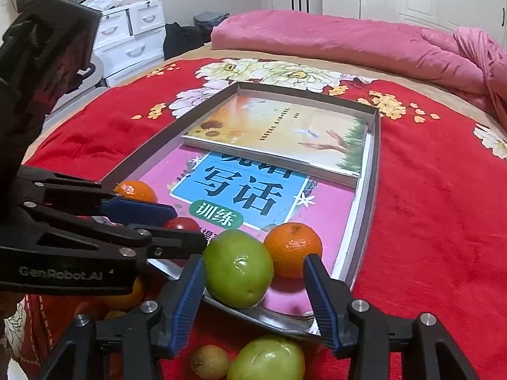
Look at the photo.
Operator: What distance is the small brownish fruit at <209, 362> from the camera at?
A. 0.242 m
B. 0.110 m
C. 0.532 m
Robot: B
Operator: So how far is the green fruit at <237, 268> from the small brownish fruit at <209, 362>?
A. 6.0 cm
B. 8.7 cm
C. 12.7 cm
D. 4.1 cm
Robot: A
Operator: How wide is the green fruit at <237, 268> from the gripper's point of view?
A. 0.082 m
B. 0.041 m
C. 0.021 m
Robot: B
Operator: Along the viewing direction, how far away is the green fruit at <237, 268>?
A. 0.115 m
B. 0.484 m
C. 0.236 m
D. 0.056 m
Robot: A
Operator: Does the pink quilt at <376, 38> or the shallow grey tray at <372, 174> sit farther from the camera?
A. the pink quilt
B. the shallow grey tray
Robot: A
